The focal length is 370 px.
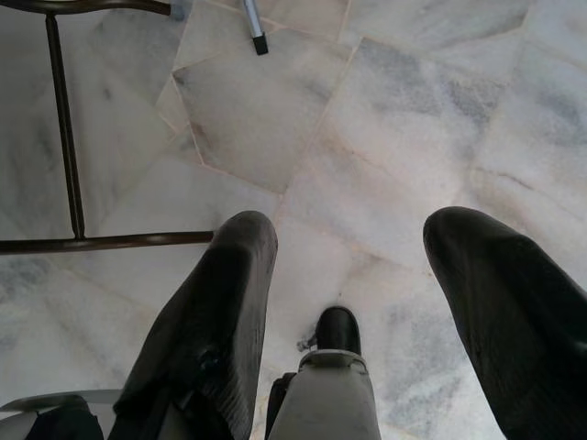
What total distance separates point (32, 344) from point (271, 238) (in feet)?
2.579

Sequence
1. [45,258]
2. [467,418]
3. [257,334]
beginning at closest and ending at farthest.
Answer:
[257,334]
[467,418]
[45,258]

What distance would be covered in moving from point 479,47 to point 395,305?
1.545 feet

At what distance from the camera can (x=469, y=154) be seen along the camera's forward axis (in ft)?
2.038

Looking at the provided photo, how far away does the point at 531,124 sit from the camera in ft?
2.017

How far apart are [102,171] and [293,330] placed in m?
0.466

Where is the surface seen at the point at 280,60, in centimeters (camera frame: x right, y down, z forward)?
(-2.5, -29.0, 67.2)

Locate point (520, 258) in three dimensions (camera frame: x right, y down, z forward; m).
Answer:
(0.042, 0.008, 0.067)

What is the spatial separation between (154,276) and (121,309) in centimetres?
8.6

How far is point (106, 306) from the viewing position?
668 mm

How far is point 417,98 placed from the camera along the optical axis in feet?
2.095

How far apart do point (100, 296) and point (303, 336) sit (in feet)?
1.244

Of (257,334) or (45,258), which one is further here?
(45,258)

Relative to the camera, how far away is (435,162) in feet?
2.054

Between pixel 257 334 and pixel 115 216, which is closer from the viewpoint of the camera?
pixel 257 334

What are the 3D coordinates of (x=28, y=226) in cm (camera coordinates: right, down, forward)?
(-51.1, 1.8, 70.3)

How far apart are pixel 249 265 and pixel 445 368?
62.0 centimetres

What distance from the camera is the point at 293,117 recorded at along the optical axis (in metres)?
0.660

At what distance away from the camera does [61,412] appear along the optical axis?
1.406ft

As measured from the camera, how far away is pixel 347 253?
0.625 m

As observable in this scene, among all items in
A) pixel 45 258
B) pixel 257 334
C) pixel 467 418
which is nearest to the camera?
pixel 257 334

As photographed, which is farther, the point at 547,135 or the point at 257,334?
the point at 547,135

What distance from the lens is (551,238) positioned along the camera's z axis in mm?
596
